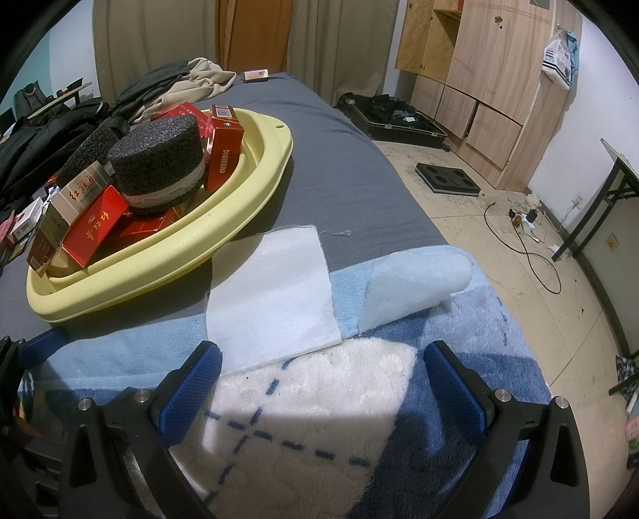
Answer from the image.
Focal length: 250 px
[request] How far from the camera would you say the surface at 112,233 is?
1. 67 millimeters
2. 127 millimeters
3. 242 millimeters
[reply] 2
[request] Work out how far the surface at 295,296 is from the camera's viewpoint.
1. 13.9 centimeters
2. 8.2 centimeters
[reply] 1
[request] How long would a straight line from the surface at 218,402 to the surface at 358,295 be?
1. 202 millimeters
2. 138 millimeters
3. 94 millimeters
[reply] 3
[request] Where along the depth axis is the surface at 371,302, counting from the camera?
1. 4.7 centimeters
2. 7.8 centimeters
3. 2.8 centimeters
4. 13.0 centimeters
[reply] 4
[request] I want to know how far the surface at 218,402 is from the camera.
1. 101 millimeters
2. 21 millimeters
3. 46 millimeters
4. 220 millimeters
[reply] 1
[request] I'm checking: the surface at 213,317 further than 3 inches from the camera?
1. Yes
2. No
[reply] 1
